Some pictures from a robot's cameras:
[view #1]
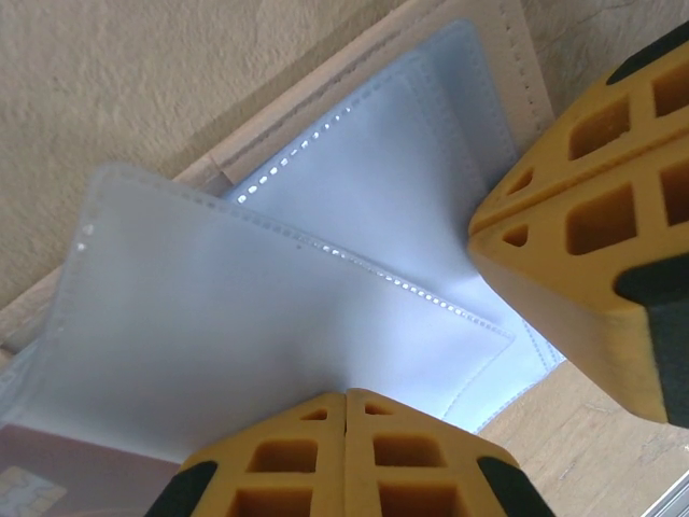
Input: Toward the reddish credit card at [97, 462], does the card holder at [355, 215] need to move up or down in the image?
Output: down
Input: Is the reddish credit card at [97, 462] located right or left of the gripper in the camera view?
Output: left
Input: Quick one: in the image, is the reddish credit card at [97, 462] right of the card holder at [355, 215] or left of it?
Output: left
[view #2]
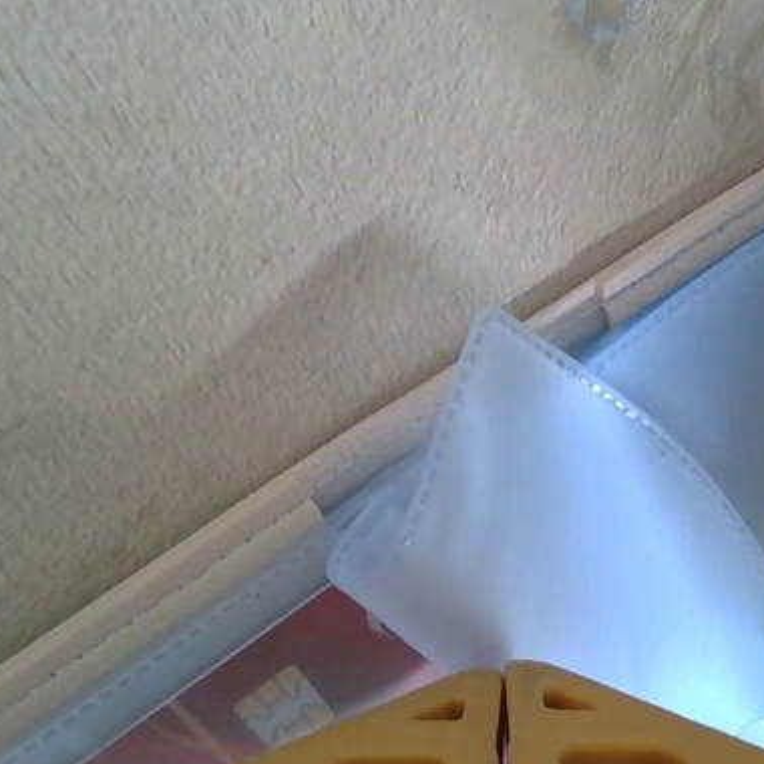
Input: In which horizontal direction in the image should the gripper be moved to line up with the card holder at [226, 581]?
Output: left
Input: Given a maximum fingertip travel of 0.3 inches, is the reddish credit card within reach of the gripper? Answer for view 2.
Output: no
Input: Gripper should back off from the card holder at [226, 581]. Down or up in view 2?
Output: down
